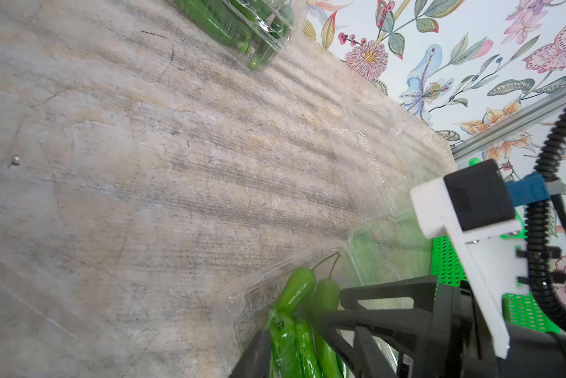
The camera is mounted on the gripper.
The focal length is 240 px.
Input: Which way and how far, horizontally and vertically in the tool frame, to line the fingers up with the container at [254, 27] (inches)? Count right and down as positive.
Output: -2.6, -5.4
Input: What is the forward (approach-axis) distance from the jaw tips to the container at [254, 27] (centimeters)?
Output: 26.4
